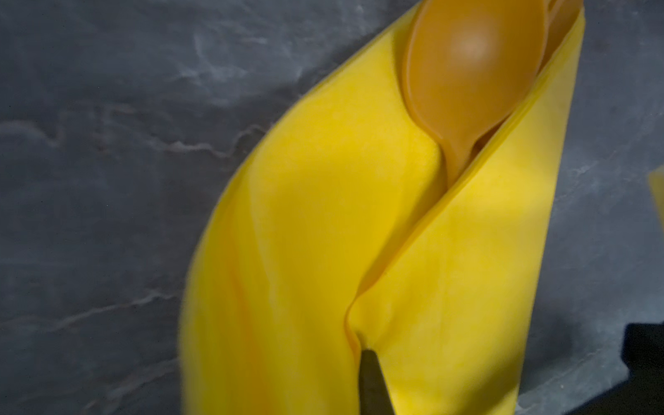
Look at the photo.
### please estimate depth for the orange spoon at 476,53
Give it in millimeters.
80

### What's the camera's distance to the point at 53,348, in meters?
0.071

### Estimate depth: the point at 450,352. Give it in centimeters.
9.7

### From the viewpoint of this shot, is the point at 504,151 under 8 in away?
yes

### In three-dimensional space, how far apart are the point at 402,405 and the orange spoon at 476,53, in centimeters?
11.3

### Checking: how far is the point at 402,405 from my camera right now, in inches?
3.9

